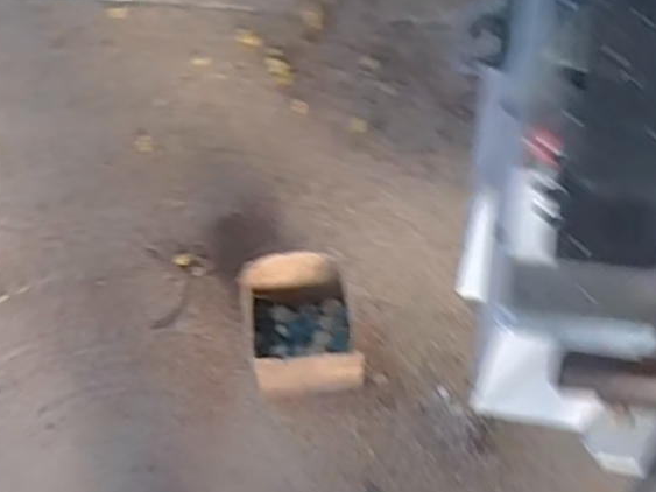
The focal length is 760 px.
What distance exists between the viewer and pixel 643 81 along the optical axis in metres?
0.500

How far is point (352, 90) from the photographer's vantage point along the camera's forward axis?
1.911 meters

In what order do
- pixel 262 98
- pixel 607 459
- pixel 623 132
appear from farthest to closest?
pixel 262 98 > pixel 607 459 > pixel 623 132

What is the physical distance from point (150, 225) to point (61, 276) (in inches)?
9.05

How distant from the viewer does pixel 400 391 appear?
4.562ft

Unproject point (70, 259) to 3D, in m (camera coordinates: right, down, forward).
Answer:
(-0.542, 0.031, 1.573)

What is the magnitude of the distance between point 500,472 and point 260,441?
16.75 inches

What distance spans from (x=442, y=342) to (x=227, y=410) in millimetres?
429

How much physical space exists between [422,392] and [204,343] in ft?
1.397

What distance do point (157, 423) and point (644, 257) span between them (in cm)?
105.7

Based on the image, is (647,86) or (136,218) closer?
(647,86)

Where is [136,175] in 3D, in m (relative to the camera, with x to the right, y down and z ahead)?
(-0.428, -0.153, 1.696)

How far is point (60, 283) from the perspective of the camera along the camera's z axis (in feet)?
4.961

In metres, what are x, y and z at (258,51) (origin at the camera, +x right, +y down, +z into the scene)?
(-0.172, -0.463, 1.885)

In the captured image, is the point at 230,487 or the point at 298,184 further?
the point at 298,184

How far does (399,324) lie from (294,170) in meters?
0.430

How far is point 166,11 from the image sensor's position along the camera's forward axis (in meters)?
1.975

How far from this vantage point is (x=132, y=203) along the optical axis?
167.3 cm

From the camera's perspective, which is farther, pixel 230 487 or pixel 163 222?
pixel 163 222

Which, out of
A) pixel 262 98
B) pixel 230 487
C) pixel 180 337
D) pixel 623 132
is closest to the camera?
pixel 623 132

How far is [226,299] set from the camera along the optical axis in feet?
4.944

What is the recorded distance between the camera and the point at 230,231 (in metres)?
1.531

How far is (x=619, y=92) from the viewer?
0.495m
